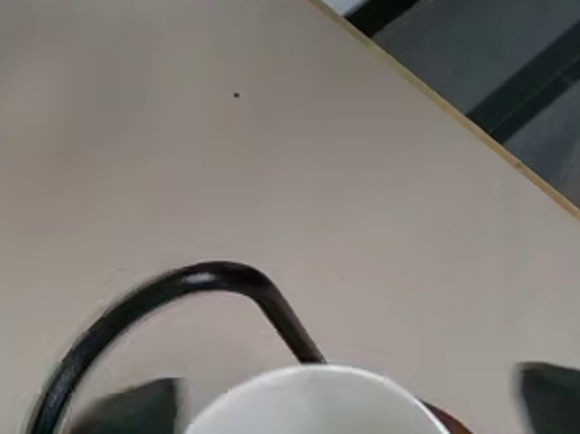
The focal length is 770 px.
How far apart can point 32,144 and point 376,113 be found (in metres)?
0.146

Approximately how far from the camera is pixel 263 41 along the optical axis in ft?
1.067

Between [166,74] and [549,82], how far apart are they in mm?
820

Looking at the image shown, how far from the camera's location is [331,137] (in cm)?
29.6

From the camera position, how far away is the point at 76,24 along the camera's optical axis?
1.161 feet

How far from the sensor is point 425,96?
29.7 cm

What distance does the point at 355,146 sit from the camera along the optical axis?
29.2 cm

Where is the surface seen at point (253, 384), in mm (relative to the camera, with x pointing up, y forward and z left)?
(-37, 167, 8)

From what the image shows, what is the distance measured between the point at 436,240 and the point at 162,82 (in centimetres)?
13.6

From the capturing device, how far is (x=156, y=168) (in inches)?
12.09

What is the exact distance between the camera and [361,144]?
29.2 cm

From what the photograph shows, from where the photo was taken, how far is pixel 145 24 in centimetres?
34.5

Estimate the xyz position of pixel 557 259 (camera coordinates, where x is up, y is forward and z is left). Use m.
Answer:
(-0.015, 0.256, -0.088)

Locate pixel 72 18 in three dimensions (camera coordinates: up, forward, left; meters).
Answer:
(0.090, 0.356, 0.099)

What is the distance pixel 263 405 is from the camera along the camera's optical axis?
6.83 inches

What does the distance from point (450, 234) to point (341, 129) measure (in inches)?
2.39

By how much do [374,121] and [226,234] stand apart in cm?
7.0
